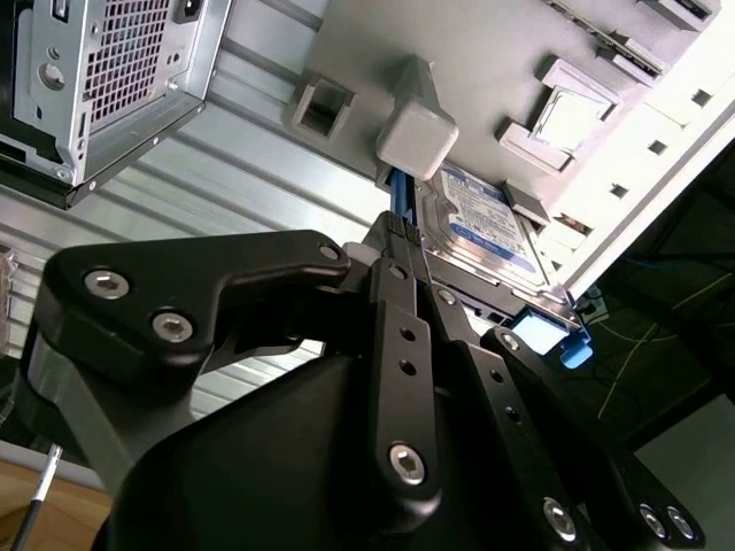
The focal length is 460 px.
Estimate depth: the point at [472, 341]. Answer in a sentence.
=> Seen from the camera, the point at [472, 341] lies at a depth of 0.114 m.
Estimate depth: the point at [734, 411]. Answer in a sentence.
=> Seen from the camera, the point at [734, 411] lies at a depth of 1.477 m.
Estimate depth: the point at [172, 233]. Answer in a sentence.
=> Seen from the camera, the point at [172, 233] lies at a depth of 0.404 m.
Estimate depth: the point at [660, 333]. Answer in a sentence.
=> Seen from the camera, the point at [660, 333] lies at a depth of 1.440 m.
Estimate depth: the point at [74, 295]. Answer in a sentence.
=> Seen from the camera, the point at [74, 295] lies at a depth of 0.068 m.
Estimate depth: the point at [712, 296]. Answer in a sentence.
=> Seen from the camera, the point at [712, 296] lies at a depth of 1.344 m.
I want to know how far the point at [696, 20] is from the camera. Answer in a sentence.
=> The distance between the lens and the point at [696, 20] is 0.264 m.
